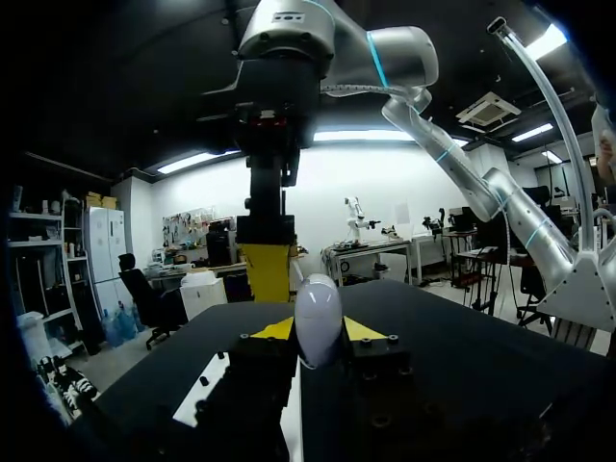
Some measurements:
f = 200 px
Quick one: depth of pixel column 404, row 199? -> 327.8cm
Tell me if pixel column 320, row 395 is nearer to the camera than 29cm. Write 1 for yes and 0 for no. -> 1
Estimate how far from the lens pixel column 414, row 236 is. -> 277.6cm
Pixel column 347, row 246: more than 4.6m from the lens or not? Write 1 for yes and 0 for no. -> 0
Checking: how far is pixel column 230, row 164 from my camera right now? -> 306.7cm
